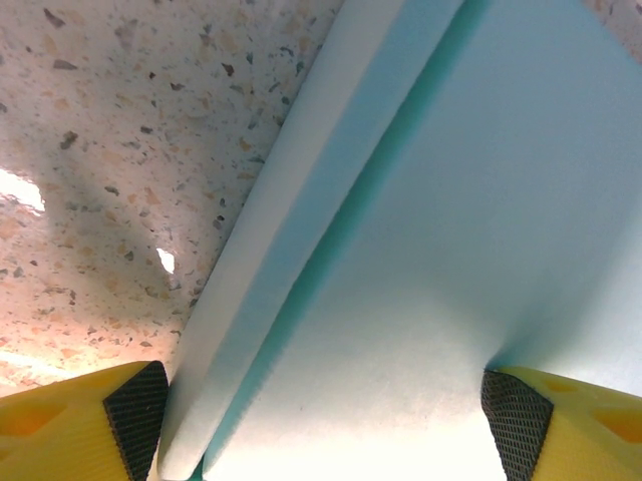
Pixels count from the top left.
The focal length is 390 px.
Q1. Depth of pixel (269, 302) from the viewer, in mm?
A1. 65 mm

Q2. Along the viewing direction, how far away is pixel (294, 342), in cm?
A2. 7.3 cm

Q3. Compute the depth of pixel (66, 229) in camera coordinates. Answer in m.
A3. 0.087 m

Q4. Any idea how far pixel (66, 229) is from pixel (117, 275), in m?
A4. 0.016 m

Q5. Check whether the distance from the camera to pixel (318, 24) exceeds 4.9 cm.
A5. Yep

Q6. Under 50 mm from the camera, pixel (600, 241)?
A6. Nope

